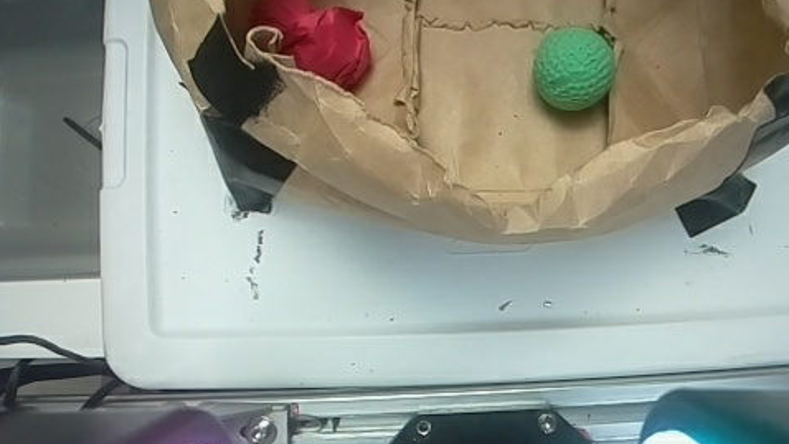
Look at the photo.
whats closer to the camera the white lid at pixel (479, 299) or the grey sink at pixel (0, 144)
The white lid, by the look of it.

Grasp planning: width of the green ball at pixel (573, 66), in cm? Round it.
Somewhere near 4 cm.

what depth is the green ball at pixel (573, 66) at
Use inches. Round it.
About 10 in.

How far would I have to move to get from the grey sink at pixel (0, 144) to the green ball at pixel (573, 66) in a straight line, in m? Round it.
Looks like 0.37 m.

